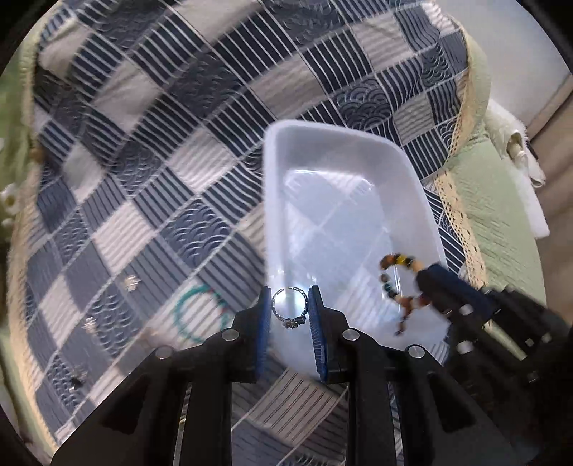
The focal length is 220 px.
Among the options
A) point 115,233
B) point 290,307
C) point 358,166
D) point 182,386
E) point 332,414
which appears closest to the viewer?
point 182,386

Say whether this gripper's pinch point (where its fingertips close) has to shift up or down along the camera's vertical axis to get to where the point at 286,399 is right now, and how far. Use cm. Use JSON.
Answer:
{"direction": "down", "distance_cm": 13.7}

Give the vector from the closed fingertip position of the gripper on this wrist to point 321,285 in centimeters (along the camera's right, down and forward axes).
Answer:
(4.2, 1.9, 12.0)

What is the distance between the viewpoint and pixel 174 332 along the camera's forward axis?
198 millimetres

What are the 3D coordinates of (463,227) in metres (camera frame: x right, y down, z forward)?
(0.304, -0.019, 0.289)

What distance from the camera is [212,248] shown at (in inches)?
9.60

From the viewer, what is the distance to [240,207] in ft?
0.89

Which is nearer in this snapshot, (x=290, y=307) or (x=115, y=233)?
(x=290, y=307)

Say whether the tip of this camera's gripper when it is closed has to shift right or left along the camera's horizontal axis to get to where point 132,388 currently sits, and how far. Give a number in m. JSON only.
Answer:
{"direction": "left", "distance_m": 0.050}

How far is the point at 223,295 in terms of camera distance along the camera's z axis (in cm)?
22.5

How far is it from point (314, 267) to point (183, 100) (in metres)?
0.26

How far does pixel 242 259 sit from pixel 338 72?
10.16 inches

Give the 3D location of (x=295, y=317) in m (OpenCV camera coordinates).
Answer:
(0.006, 0.045, 0.121)

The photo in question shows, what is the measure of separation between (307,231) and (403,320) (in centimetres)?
17.2

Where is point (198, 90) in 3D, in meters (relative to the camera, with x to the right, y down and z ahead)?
(-0.102, -0.173, 0.202)

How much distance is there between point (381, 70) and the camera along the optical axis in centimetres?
20.9

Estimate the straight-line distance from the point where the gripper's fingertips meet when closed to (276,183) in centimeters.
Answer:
12.1

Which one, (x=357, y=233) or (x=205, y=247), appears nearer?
(x=205, y=247)

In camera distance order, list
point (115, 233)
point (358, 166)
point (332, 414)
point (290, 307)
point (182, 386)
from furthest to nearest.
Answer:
point (358, 166) → point (115, 233) → point (332, 414) → point (290, 307) → point (182, 386)

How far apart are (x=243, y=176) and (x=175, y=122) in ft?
0.40

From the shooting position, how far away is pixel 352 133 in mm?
276

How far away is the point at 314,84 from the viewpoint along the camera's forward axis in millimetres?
224

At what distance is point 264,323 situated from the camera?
3.64 inches

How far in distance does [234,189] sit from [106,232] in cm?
18.8

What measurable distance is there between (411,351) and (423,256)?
220 millimetres

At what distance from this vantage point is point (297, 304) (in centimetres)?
12.2

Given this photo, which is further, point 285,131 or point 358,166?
point 358,166
